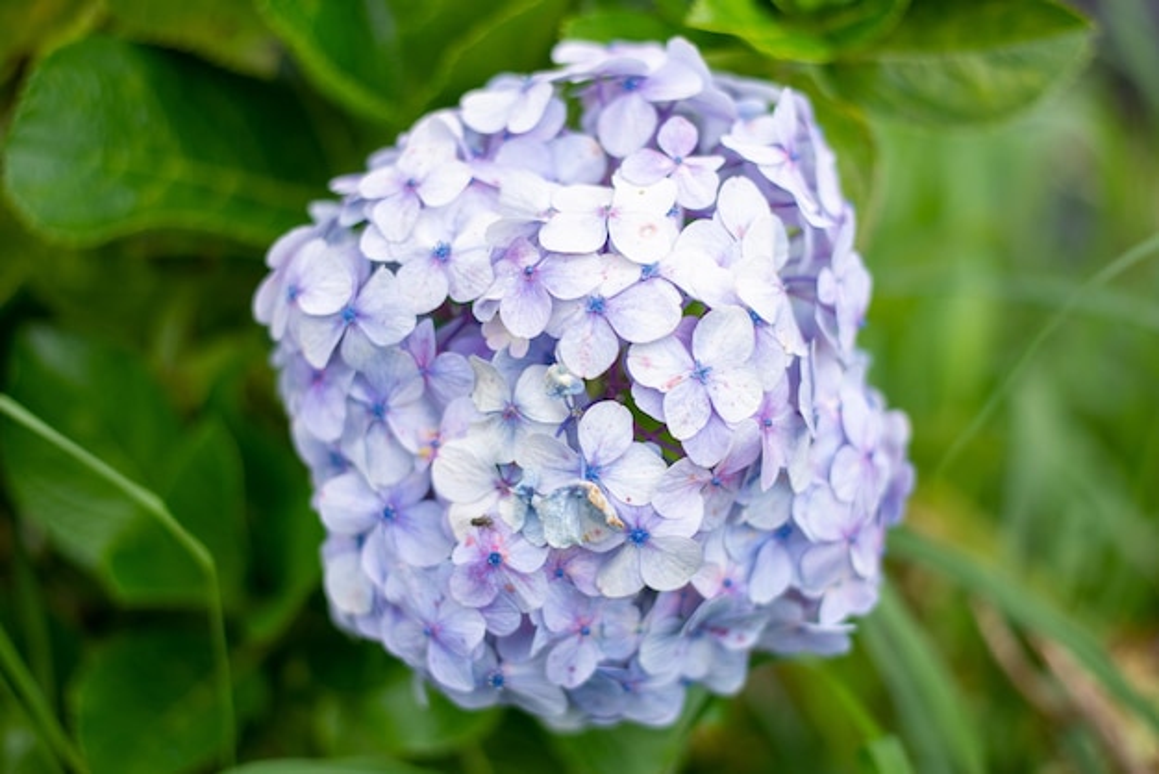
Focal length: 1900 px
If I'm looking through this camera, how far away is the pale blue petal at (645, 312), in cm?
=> The camera is 41.7 centimetres from the pale blue petal at (645, 312).
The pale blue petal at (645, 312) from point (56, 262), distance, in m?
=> 0.262 metres
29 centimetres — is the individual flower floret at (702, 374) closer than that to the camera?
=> No
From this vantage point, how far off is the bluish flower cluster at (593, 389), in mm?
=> Looks like 432 millimetres.
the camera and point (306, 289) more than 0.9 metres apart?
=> No
